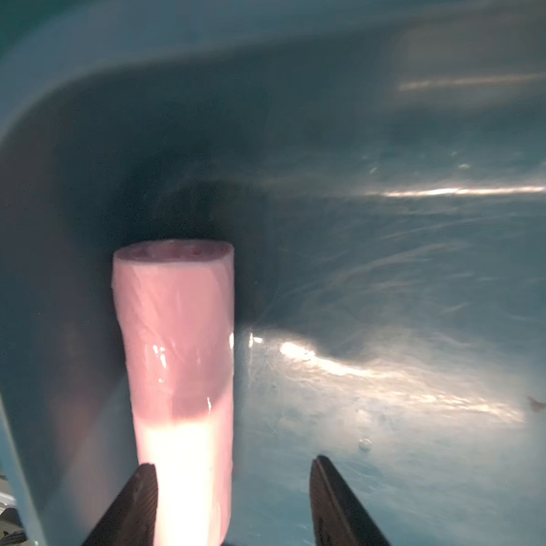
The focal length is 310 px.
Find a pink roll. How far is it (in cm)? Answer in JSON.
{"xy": [171, 277], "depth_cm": 9.0}
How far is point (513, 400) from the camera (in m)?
0.116
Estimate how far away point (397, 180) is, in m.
0.101
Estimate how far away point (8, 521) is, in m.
0.244
